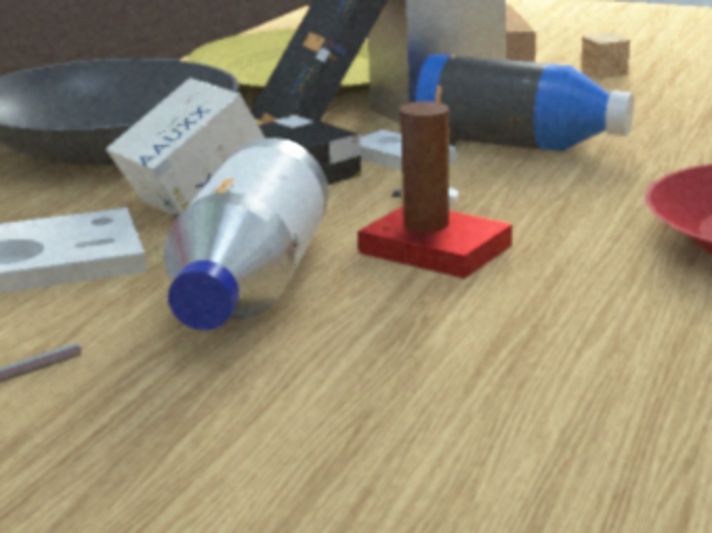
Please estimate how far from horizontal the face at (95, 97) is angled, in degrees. 38 degrees
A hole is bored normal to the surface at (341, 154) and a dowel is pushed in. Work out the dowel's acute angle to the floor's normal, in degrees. 90 degrees
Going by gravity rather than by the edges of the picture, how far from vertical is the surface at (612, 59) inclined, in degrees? 0 degrees
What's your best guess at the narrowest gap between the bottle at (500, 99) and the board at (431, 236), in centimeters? 14.1 centimetres
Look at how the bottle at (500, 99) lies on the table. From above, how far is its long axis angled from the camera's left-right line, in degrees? 25 degrees
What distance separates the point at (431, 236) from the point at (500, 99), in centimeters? 19.1 centimetres
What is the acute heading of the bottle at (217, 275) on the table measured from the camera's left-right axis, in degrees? 80 degrees
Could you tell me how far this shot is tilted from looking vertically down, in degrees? 67 degrees
